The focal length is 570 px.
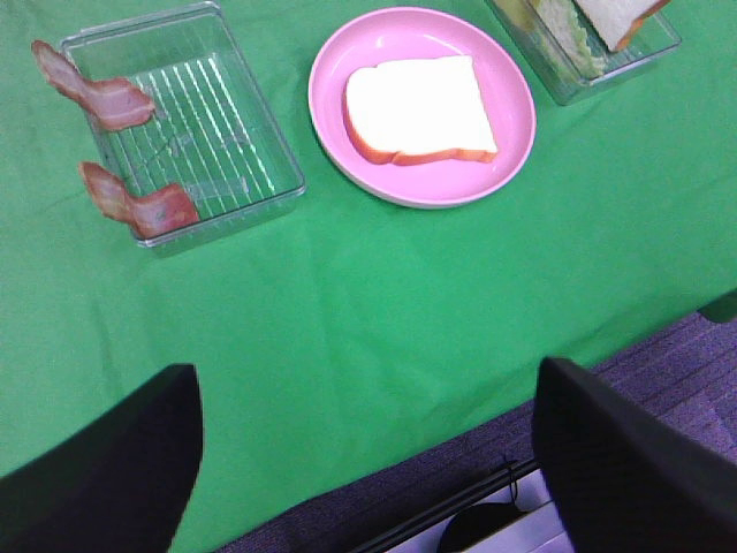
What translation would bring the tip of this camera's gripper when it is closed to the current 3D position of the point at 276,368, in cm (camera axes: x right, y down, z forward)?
(-6.8, 5.7, 31.4)

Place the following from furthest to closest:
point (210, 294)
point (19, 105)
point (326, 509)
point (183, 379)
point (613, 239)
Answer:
point (326, 509) → point (613, 239) → point (19, 105) → point (210, 294) → point (183, 379)

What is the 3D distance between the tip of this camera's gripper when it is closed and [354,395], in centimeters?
32.7

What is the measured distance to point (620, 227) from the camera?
1.757 feet

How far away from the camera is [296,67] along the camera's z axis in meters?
0.535

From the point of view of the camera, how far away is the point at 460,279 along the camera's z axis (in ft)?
1.600

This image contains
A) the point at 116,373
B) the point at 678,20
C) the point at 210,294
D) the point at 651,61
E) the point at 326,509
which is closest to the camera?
the point at 116,373

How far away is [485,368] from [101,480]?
414 millimetres

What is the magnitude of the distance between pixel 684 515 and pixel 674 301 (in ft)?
1.672

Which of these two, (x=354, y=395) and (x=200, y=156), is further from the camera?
(x=200, y=156)

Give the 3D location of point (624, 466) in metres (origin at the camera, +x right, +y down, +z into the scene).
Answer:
(0.038, 0.032, 0.085)

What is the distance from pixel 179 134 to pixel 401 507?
2.940 ft

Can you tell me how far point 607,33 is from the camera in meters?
0.604

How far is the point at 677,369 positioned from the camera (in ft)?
4.230

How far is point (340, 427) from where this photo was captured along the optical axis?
427mm

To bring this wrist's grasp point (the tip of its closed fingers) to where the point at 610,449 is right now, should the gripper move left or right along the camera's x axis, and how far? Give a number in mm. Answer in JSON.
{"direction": "right", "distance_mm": 38}

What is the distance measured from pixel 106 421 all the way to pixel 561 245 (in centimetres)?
48.0

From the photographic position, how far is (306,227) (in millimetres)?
480

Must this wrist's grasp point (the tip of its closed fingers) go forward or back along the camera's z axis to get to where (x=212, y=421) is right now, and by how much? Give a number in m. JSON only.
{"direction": "forward", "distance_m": 0.292}

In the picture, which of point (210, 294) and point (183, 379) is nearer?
point (183, 379)

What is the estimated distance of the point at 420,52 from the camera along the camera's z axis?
21.83 inches

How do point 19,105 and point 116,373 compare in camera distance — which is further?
point 19,105

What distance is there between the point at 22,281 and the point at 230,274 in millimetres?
150

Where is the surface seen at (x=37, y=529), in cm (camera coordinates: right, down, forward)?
(-3.6, 3.1, 6.3)

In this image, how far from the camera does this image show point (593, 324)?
19.57 inches

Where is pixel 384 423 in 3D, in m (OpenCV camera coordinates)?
(0.013, 0.131, 0.435)

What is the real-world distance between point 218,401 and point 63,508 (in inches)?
14.41
